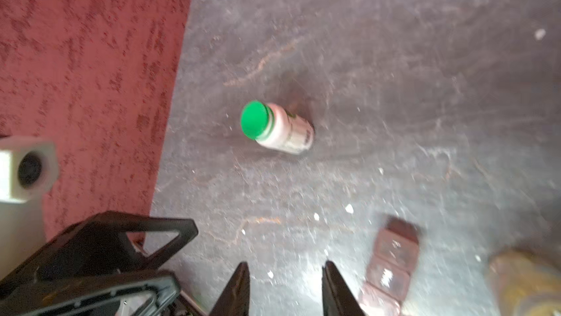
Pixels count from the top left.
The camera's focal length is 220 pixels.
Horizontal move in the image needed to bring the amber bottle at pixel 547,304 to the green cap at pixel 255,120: left.
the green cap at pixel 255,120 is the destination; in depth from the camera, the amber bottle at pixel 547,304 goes farther
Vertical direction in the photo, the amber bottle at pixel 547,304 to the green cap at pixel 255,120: up.
